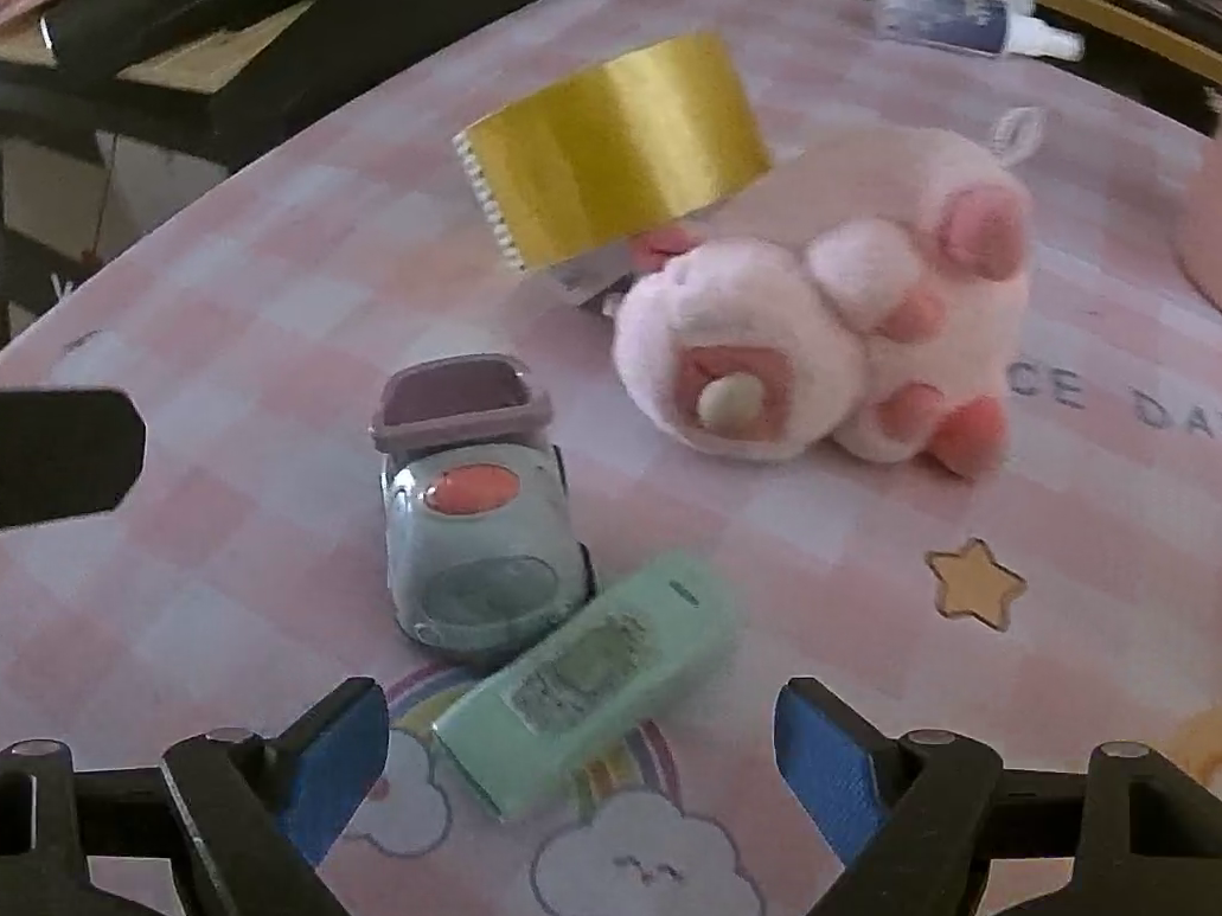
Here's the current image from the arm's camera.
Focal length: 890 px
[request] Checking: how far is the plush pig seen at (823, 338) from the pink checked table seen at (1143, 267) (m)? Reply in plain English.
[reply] Measured point to point, the plush pig seen at (823, 338) and the pink checked table seen at (1143, 267) are 0.197 meters apart.
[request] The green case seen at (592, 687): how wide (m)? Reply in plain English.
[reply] The width across the green case seen at (592, 687) works out to 0.024 meters.
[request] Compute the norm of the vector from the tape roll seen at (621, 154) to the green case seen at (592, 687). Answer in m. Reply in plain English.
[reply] The straight-line distance between the tape roll seen at (621, 154) and the green case seen at (592, 687) is 0.124 meters.
